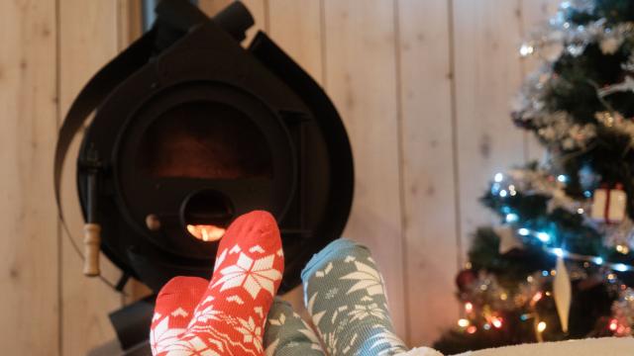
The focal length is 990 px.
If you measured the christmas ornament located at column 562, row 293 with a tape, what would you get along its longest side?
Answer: 0.4 ft
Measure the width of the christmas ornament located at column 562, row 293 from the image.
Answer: 0.1 ft
